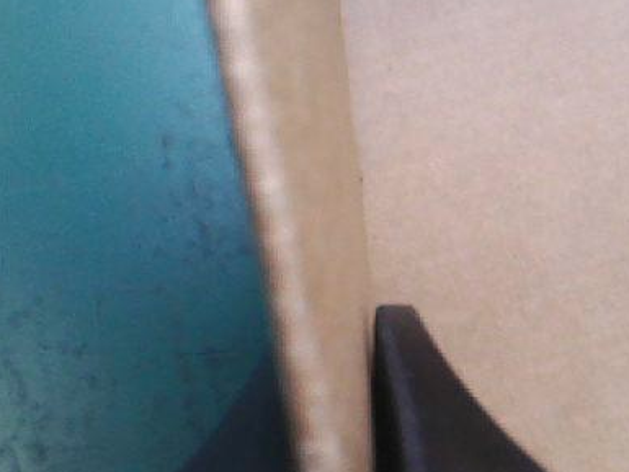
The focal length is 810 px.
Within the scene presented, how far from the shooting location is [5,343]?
22.4 centimetres

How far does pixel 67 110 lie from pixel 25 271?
4.5 centimetres

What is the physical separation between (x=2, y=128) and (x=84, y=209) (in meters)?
0.032

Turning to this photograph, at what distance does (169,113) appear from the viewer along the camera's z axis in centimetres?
21.9

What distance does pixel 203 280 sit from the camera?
221 mm

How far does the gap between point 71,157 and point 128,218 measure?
2.3cm

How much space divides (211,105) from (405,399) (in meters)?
0.144

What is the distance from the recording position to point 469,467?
0.077m

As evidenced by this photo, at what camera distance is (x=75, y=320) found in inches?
8.76

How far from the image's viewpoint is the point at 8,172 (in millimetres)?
222

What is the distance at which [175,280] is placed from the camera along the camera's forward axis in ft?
0.725

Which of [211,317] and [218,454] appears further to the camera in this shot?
[211,317]

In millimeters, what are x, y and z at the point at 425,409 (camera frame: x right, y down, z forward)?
(12, 18, 88)

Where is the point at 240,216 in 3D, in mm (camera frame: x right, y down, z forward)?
(-20, -5, 220)

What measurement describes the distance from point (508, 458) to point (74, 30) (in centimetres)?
18.1

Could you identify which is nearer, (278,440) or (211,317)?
(278,440)

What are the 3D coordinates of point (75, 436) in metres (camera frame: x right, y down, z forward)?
(-0.063, 0.053, 0.224)

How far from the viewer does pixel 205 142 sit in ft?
0.718

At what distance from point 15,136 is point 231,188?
0.060 metres

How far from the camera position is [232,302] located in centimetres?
22.1
